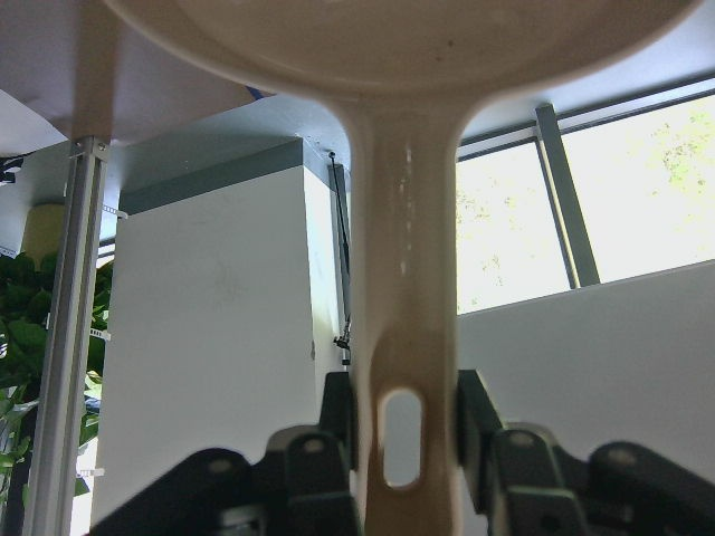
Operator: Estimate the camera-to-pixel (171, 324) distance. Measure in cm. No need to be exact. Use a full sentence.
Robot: In camera coordinates, pixel (171, 324) has a depth of 196 centimeters.
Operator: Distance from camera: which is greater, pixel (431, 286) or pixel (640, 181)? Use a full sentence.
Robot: Looking at pixel (431, 286) and pixel (640, 181), the one further back is pixel (640, 181).
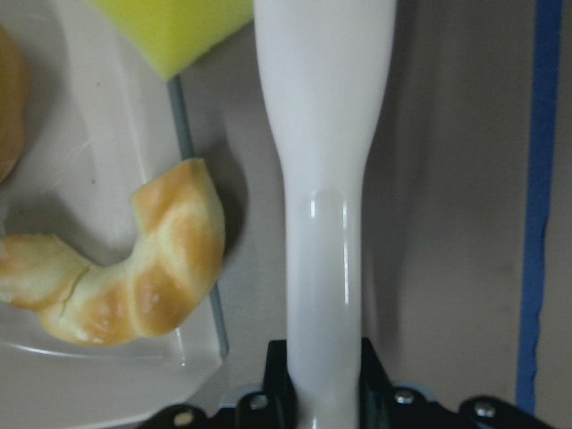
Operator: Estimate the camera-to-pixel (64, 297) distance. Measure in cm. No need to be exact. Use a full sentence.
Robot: In camera coordinates, pixel (64, 297) has a depth of 17 centimeters.
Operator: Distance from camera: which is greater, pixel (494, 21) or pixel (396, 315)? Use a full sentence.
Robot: Looking at pixel (494, 21) and pixel (396, 315), the one further back is pixel (396, 315).
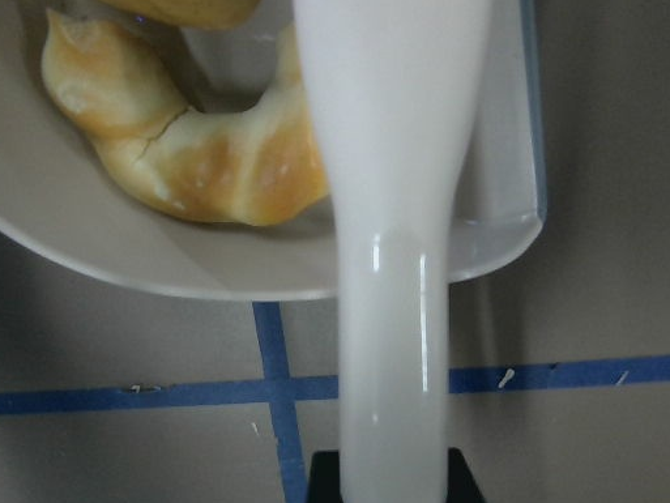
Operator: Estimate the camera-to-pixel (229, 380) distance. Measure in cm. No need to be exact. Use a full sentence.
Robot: In camera coordinates, pixel (229, 380) has a depth of 23 centimeters.
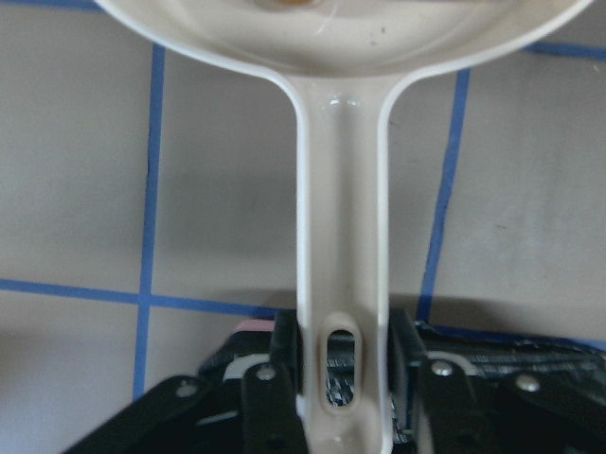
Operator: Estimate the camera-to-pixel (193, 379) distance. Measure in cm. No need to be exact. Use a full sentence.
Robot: In camera coordinates, pixel (193, 379) has a depth of 11 centimeters.
